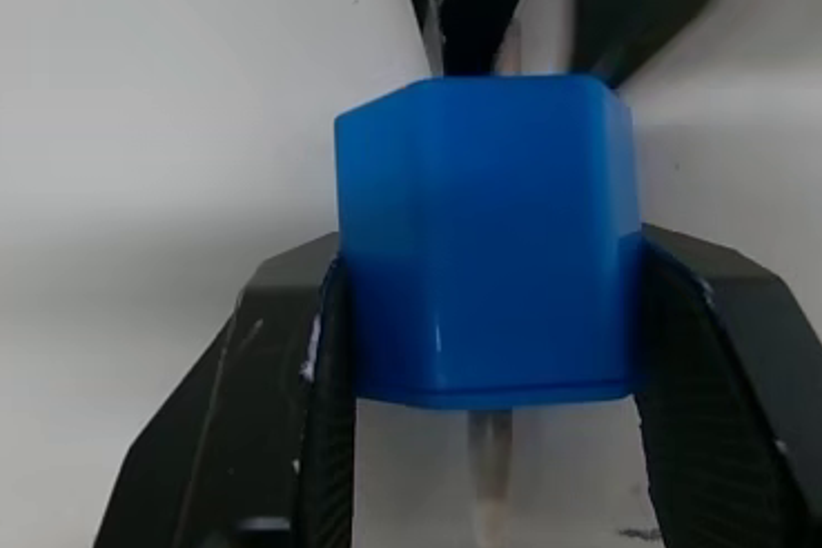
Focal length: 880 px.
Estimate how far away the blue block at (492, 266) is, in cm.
8.0
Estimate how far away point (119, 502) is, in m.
0.062
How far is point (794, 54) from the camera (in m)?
0.101
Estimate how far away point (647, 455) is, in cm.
8.7
